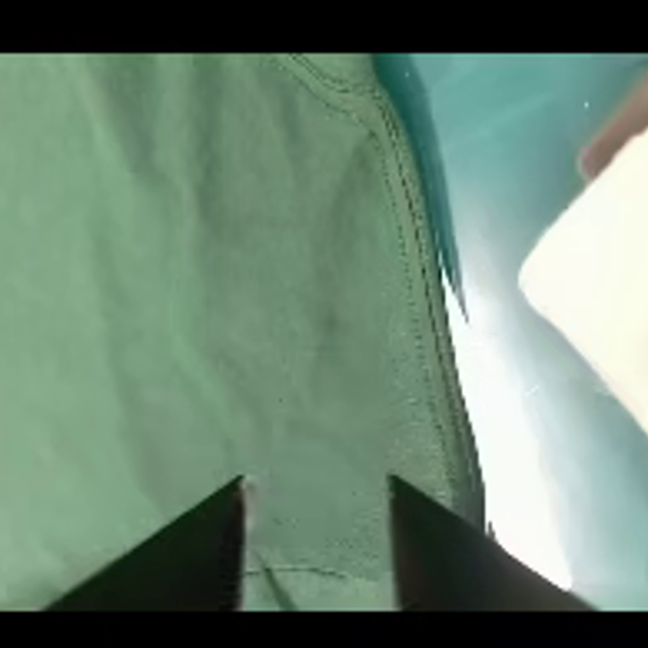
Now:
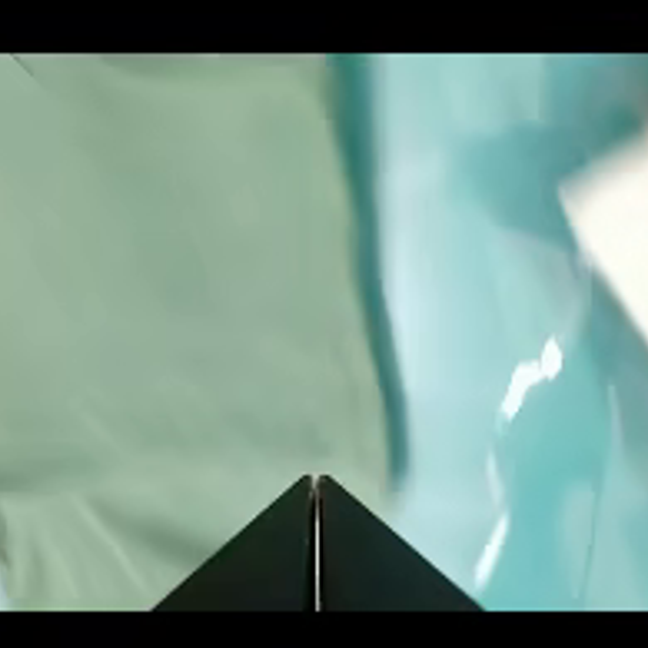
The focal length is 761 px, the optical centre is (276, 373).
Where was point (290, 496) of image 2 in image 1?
on the gripper
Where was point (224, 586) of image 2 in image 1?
on the gripper
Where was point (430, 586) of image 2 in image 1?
on the gripper
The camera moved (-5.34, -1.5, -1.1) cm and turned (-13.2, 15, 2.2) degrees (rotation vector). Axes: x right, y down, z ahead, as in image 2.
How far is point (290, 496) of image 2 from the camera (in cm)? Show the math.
Match in image 1: it moves with the camera, so can't triangulate
Depth by eye ≈ 15.0 cm
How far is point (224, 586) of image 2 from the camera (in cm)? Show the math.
Match in image 1: it moves with the camera, so can't triangulate
Depth by eye ≈ 11.4 cm
